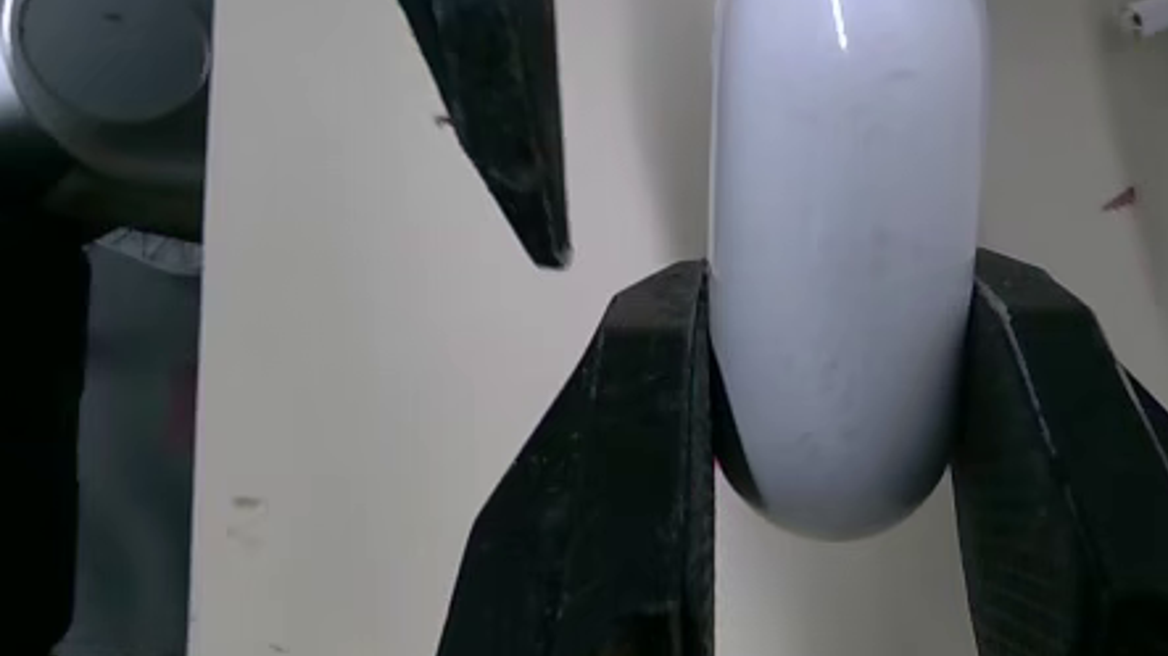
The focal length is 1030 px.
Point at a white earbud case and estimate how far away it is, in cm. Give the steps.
Position in the image: (847, 209)
Edges: (711, 213), (977, 219)
Apparent span = √((977 - 711)² + (219 - 213)²) = 266 px
Real span ≈ 2.0 cm
Depth = focal length · real span / apparent span = 1030 · 2.0 / 266 = 7.7 cm
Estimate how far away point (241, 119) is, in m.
0.197
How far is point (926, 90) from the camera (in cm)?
7.5
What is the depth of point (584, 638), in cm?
5.7
